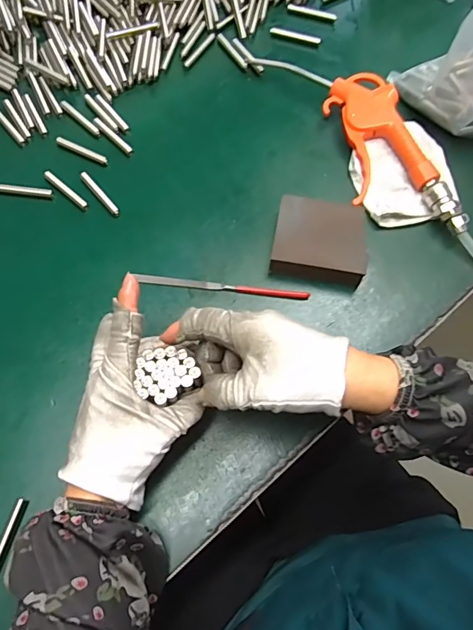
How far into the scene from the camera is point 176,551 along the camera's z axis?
12.64 inches

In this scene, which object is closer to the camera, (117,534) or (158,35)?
(117,534)

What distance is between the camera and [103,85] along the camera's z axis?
0.479m

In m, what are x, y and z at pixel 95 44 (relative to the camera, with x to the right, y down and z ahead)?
(-0.159, -0.306, 0.506)

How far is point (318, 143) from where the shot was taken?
1.517ft

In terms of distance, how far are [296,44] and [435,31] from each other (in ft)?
0.723

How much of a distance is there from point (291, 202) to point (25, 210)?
252 mm

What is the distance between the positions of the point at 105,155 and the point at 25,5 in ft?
0.770

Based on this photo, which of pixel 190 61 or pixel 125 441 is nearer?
pixel 125 441

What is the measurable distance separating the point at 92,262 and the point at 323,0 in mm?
430

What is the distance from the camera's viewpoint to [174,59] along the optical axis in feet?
1.651

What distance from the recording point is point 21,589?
0.844 feet

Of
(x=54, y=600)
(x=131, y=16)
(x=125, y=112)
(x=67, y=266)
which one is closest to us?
(x=54, y=600)

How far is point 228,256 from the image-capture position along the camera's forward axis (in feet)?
1.358

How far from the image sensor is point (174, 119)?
0.472m

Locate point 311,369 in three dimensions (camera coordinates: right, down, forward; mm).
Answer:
(46, 33, 274)

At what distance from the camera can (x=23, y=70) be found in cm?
49.0

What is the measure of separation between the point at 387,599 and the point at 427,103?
1.402 feet

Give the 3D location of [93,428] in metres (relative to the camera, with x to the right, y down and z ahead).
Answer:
(-0.094, 0.075, 0.296)

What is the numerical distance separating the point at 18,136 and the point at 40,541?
15.11 inches

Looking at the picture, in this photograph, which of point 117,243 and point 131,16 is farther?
point 131,16

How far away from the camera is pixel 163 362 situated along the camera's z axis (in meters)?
0.314

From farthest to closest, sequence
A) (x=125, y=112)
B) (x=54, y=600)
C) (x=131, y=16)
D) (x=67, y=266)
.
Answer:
(x=131, y=16) > (x=125, y=112) > (x=67, y=266) > (x=54, y=600)
